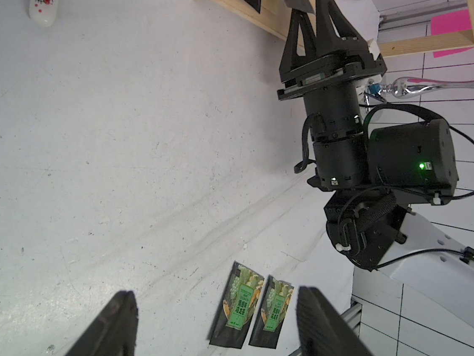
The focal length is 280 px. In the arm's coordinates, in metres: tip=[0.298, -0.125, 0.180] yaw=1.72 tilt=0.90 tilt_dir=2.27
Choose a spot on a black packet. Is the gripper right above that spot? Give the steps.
Black packet: pixel (244, 284)
Where the gripper would land: (46, 206)
Error right in the image ≈ 0.232 m
Error up in the image ≈ -0.143 m
Image right, in the arm's axes = (cos(yaw), sin(yaw)) = (cos(1.72), sin(1.72)) = (-0.149, 0.989)
Image up, in the arm's axes = (-sin(yaw), cos(yaw)) = (-0.989, -0.149)
Move = error right · image right + error up · image up = 0.232 · (-0.149, 0.989) + (-0.143) · (-0.989, -0.149) = (0.107, 0.251) m
Target = tip + move = (0.298, -0.125) + (0.107, 0.251) = (0.405, 0.126) m
Length of the move = √(0.107² + 0.251²) = 0.273 m
Lined up (within 0.02 m)? 0.273 ≥ 0.02, so no
